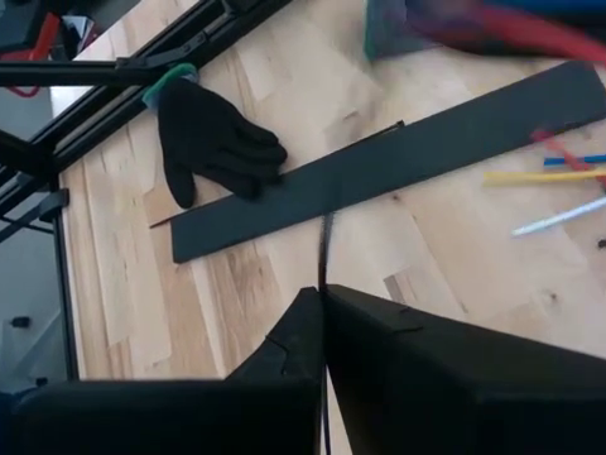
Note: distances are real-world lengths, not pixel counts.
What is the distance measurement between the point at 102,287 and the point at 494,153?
435mm

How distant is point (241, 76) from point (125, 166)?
189 mm

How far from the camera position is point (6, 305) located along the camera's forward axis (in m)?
1.884

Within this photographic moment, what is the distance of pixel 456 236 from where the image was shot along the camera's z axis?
32.6 centimetres

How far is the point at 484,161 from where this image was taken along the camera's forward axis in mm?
332

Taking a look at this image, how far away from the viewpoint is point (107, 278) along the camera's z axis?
18.66 inches

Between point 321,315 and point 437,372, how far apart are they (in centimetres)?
3.8

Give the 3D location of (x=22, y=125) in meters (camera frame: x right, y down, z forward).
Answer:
(-1.528, -0.553, 2.132)

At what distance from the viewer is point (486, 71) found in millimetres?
349

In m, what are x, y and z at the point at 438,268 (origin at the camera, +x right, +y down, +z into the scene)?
(0.105, 0.032, 0.325)

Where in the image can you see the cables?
[604, 181]

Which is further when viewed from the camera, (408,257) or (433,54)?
(433,54)

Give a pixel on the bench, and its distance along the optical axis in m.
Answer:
(258, 258), 0.395 m

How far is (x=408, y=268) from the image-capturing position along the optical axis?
33.4 cm

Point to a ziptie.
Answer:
(322, 250)

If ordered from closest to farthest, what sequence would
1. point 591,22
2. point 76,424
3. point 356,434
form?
1. point 76,424
2. point 356,434
3. point 591,22

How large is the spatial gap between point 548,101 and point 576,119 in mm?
24

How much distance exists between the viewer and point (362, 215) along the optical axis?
0.362 m

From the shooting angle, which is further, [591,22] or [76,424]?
[591,22]

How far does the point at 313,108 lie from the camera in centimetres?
41.1
